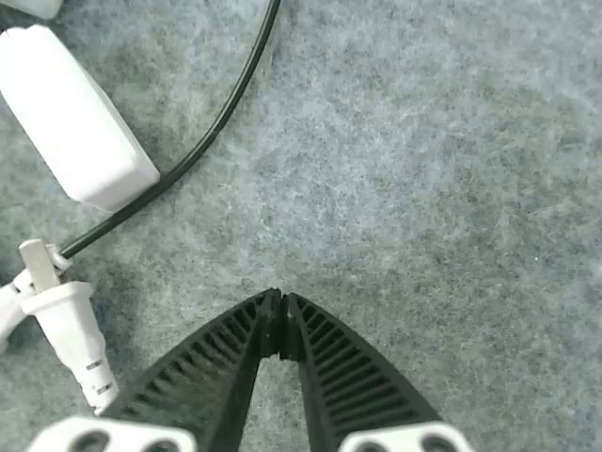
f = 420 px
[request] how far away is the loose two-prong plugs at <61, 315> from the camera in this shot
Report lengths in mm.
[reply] around 128 millimetres
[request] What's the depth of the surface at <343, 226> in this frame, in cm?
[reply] around 15.2 centimetres
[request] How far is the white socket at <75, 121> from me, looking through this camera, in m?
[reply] around 0.128 metres
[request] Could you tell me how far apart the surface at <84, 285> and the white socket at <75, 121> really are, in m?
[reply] around 0.050 metres
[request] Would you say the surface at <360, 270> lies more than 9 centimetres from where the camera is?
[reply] yes
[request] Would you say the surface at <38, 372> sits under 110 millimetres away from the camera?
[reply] no
